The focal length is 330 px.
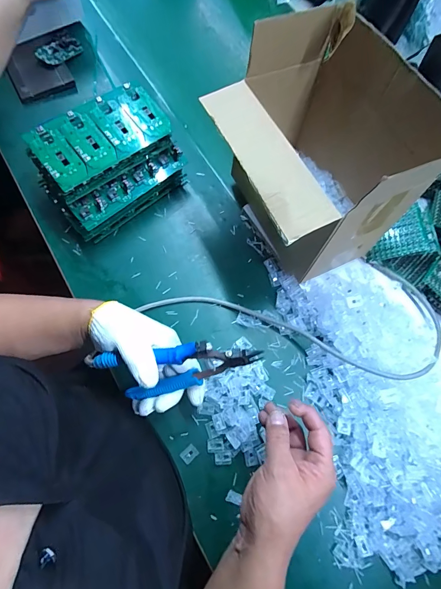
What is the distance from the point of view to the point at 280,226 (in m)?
0.35

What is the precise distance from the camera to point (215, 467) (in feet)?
1.40

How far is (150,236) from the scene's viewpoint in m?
0.53

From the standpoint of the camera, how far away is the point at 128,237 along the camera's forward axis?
1.734 feet

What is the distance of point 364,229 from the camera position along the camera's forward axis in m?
0.41

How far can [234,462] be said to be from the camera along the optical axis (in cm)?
42.7

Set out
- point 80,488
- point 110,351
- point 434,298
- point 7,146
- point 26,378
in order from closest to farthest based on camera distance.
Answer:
point 80,488, point 26,378, point 110,351, point 434,298, point 7,146

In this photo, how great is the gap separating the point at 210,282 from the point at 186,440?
0.736 feet

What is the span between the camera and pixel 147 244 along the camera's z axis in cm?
52.2

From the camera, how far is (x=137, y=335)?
1.255 ft

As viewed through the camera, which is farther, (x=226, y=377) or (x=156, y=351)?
(x=226, y=377)

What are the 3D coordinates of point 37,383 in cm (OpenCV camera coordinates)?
(-17.3, 8.4, 31.2)

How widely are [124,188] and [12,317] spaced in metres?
0.23

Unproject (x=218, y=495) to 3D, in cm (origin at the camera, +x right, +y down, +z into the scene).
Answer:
(-0.3, 25.0, 41.6)

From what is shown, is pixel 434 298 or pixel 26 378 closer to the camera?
pixel 26 378

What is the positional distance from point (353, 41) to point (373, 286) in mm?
317

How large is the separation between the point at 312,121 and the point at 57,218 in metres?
0.42

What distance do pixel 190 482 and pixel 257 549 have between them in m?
0.14

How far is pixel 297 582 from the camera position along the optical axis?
0.40 metres

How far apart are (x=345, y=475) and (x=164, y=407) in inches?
9.76

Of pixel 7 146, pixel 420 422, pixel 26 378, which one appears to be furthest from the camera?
pixel 7 146

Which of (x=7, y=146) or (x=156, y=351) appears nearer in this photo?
(x=156, y=351)

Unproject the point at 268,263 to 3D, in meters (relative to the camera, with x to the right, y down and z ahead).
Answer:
(0.074, -0.048, 0.519)
